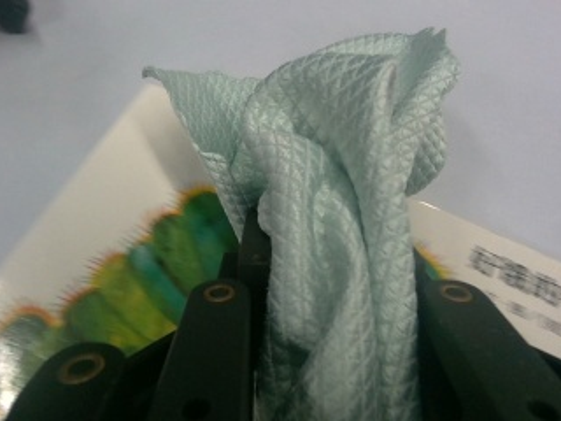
I'm trying to tell which is farther from the camera, the spot at pixel (460, 32) or the book at pixel (540, 297). -> The spot at pixel (460, 32)
If you measured from the camera, how much farther would the spot at pixel (491, 195) be than the spot at pixel (197, 155)? -> ~27 mm
Check if the spot at pixel (27, 58) is closer to camera than the spot at pixel (16, 200). Return a boolean. -> False
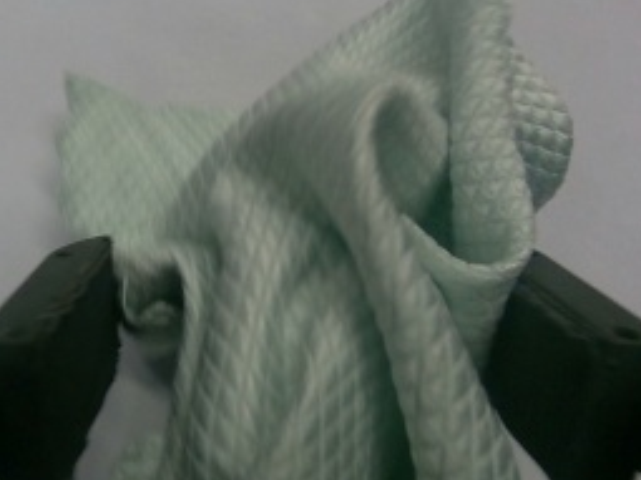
I'm trying to tell which is farther from the camera, the newly appeared green cloth at pixel (338, 305) or the spot at pixel (46, 18). -> The spot at pixel (46, 18)
If you measured from the camera, how much farther would the spot at pixel (1, 106) be than the spot at pixel (405, 265)? -> ~54 mm
Check if the spot at pixel (89, 69) is closer to camera than the spot at pixel (177, 202). Return a boolean. -> False
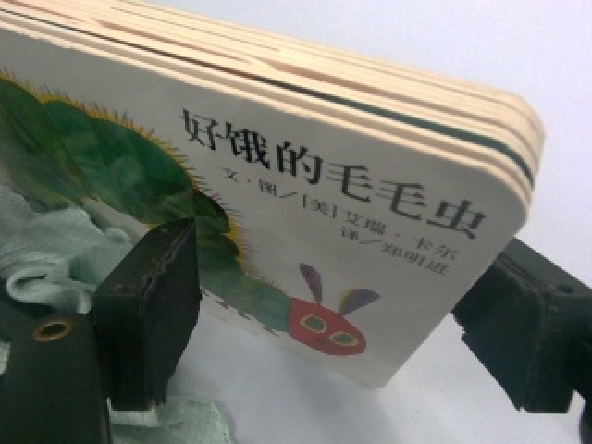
I'm trying to tell which is farther from the camera, the spot at pixel (226, 32) or the spot at pixel (589, 182). -> The spot at pixel (589, 182)
